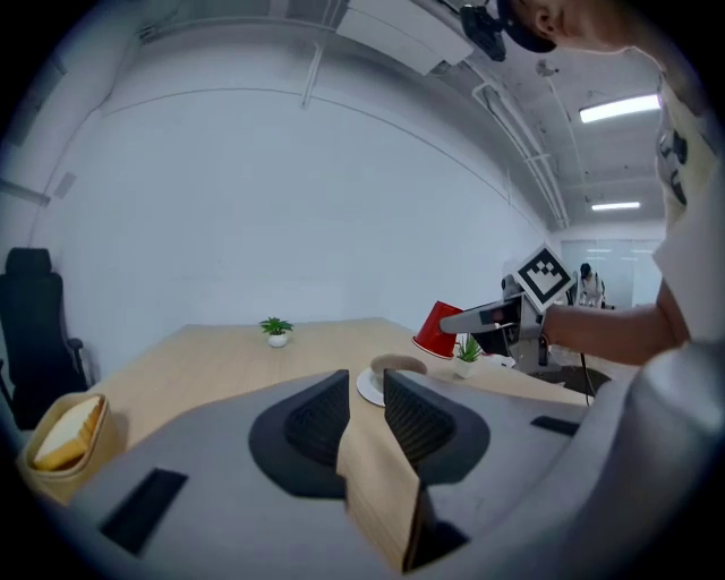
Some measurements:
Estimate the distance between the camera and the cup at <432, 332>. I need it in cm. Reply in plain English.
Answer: 24.2 centimeters, roughly.
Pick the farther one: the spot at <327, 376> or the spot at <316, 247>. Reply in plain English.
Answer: The spot at <316, 247> lies farther out.
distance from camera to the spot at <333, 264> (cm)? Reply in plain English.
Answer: Estimated at 88.5 centimeters.
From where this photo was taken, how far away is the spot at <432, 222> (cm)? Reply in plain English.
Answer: That's 117.8 centimeters.
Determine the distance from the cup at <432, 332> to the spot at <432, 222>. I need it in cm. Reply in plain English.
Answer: Around 115.6 centimeters.
